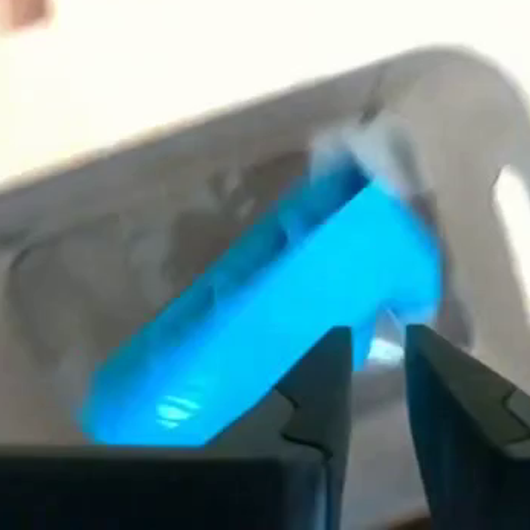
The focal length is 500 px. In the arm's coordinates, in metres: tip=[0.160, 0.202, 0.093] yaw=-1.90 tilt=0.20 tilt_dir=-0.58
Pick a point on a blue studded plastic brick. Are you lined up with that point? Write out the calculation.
Blue studded plastic brick: at (266, 324)
Spot straight below the gripper: (354, 284)
Gap right in the picture ≈ -0.030 m
Gap up in the picture ≈ -0.011 m
Picture right, in the arm's axes = (cos(yaw), sin(yaw)) = (cos(-1.90), sin(-1.90)) = (-0.323, -0.946)
Picture up, in the arm's axes = (-sin(yaw), cos(yaw)) = (0.946, -0.323)
Move = gap right * picture right + gap up * picture up = -0.030 * (-0.323, -0.946) + (-0.011) * (0.946, -0.323) = (-0.001, 0.032) m
New position = tip + move = (0.160, 0.202) + (-0.001, 0.032) = (0.159, 0.234) m
Length of the move = sqrt((-0.001)^2 + 0.032^2) = 0.032 m
Lined up (within 0.02 m)? 0.032 >= 0.02, so no
